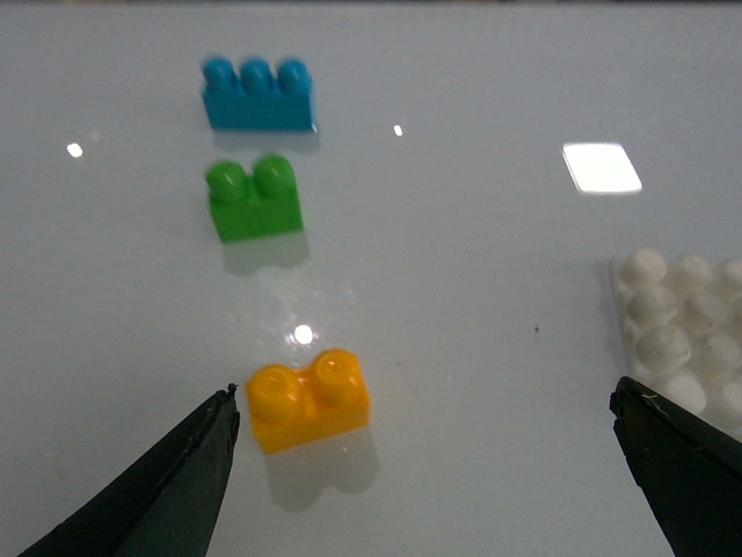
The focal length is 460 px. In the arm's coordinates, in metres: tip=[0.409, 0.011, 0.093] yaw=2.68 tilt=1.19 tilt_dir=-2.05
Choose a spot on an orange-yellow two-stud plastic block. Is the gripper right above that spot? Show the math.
Orange-yellow two-stud plastic block: at (307, 400)
Spot straight below the gripper: (363, 534)
Error right in the image ~ -0.032 m
Error up in the image ~ 0.053 m
Image right, in the arm's axes = (cos(yaw), sin(yaw)) = (cos(2.68), sin(2.68)) = (-0.895, 0.445)
Image up, in the arm's axes = (-sin(yaw), cos(yaw)) = (-0.445, -0.895)
Move = error right * image right + error up * image up = -0.032 * (-0.895, 0.445) + 0.053 * (-0.445, -0.895) = (0.005, -0.062) m
Goal = tip + move = (0.409, 0.011) + (0.005, -0.062) = (0.414, -0.051) m
Length of the move = sqrt(0.005**2 + (-0.062)**2) = 0.062 m
Lined up (within 0.02 m)? 0.062 >= 0.02, so no
